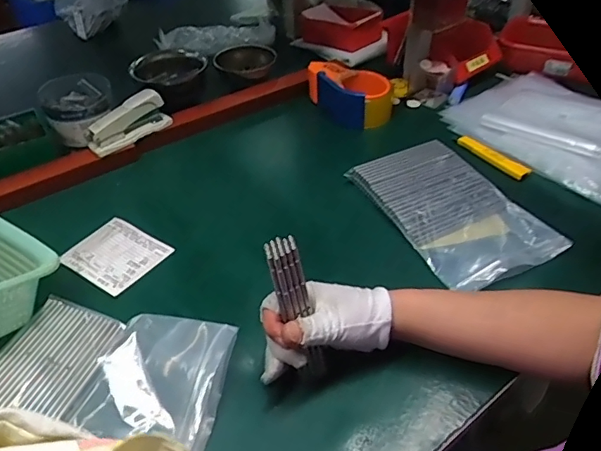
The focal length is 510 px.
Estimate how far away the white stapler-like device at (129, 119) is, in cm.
74.9
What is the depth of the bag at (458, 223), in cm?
61.6
